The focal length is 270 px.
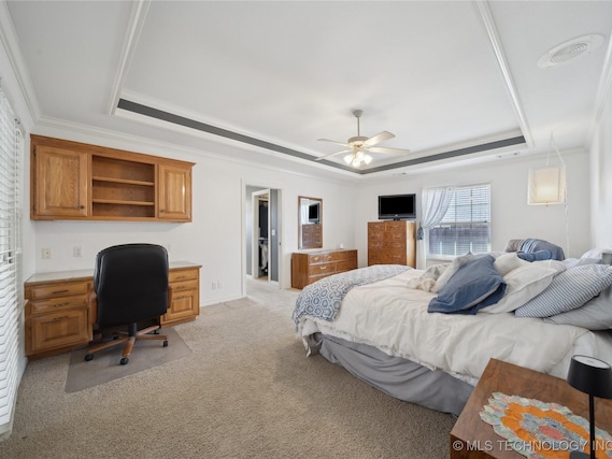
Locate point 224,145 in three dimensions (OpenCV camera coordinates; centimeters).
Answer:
(-117, -120, 393)

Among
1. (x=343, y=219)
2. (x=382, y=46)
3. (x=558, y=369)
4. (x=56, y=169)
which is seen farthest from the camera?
(x=343, y=219)

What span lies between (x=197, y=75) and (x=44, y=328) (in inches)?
109

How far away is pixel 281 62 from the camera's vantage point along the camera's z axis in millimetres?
2355

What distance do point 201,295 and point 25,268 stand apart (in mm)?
2073

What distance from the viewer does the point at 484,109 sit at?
3.29m

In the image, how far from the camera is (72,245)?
3.22 metres

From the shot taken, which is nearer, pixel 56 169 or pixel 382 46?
pixel 382 46

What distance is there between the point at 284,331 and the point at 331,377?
3.66 feet

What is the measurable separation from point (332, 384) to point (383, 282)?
3.42 feet

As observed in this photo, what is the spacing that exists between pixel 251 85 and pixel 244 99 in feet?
1.06

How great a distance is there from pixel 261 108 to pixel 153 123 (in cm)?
125

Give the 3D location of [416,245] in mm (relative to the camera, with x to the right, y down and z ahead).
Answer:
(2397, 351, 5943)

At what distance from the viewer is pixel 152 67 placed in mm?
2443

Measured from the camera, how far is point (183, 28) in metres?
1.99

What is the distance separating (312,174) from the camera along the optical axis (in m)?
5.98

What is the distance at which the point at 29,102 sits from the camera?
252 cm

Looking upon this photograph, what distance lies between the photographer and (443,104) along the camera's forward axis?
10.4 ft

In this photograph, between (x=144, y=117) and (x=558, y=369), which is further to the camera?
(x=144, y=117)

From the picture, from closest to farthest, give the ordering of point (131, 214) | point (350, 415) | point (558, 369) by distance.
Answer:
point (558, 369) → point (350, 415) → point (131, 214)

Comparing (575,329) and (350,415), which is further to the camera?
(350,415)

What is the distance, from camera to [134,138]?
3534 mm

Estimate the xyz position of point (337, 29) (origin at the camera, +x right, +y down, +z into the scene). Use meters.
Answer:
(0.22, -1.44, 1.97)
